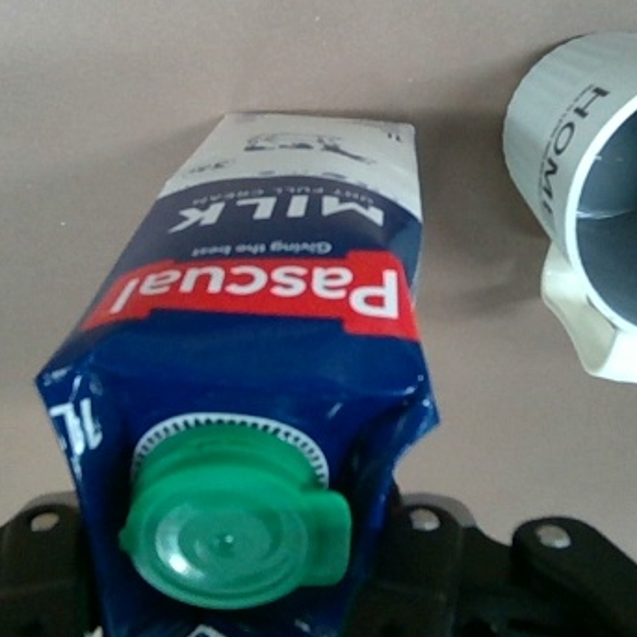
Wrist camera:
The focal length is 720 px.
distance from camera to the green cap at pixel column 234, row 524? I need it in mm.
Close to 102 millimeters.
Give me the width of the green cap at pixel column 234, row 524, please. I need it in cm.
I'd put it at 3.2 centimeters.
